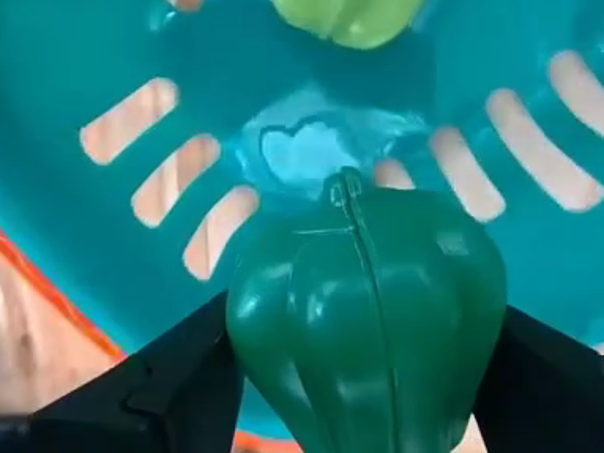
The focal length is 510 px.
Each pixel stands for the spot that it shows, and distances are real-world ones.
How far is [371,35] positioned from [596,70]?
0.095 meters

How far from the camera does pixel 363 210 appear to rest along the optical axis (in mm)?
82

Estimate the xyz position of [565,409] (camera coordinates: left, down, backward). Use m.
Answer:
(-0.035, 0.025, -0.067)

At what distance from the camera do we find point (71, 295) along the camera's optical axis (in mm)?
148

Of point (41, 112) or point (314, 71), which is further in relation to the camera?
point (314, 71)

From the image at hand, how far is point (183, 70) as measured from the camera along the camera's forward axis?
0.199 meters

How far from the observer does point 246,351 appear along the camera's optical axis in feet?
0.264

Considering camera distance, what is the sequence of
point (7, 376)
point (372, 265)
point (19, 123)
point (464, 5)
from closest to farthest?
point (372, 265)
point (19, 123)
point (464, 5)
point (7, 376)

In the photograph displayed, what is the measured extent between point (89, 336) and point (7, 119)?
15.5 cm

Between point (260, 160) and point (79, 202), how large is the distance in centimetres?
8.0

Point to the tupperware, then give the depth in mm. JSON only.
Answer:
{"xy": [13, 81], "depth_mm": 138}

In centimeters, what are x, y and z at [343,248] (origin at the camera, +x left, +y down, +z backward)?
(-0.6, 0.3, -7.7)

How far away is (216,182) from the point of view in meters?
0.218

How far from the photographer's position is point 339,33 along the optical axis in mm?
158

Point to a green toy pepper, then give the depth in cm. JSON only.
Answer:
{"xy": [368, 332], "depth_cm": 7.2}

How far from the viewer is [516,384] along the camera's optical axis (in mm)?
80

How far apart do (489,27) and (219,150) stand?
0.381 feet

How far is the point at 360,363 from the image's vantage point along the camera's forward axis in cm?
7.3
